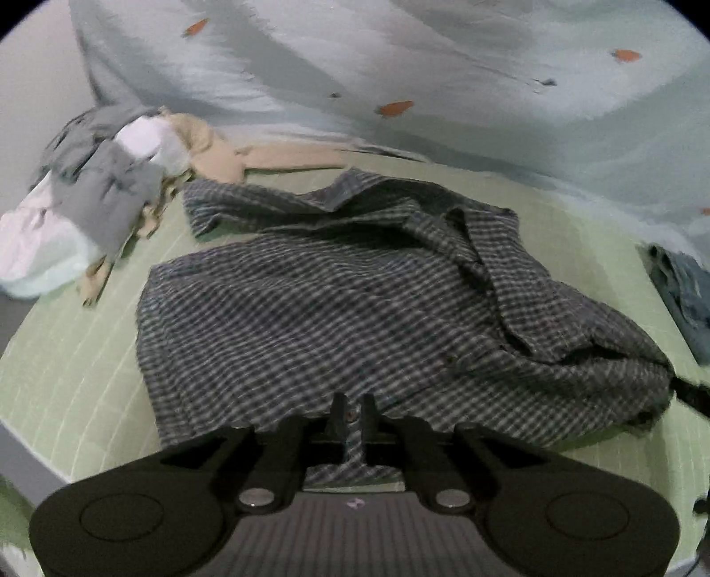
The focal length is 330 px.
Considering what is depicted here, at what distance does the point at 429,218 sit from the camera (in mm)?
388

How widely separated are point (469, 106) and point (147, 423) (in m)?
0.664

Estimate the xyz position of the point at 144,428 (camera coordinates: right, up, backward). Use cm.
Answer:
(-20.2, -10.7, -25.6)

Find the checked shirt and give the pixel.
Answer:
(355,302)

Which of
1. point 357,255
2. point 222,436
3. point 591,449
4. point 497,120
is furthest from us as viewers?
point 497,120

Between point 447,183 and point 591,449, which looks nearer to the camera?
point 591,449

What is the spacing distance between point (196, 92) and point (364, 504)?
31.83 inches

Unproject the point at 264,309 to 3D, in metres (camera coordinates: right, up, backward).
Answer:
(-0.094, 0.008, -0.334)

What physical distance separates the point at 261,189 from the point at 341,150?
0.916 ft

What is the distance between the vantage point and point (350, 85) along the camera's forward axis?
49.4 centimetres

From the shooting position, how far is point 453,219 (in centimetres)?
39.2

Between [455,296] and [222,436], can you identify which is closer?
[222,436]

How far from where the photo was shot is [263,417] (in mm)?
273

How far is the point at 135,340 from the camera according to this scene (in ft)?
1.022

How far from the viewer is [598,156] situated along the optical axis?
0.472m

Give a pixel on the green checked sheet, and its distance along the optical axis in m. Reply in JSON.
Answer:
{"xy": [80, 377], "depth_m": 0.272}

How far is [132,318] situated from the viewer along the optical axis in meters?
0.328

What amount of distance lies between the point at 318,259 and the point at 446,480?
1.129 ft

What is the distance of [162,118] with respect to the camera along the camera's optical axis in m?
0.438
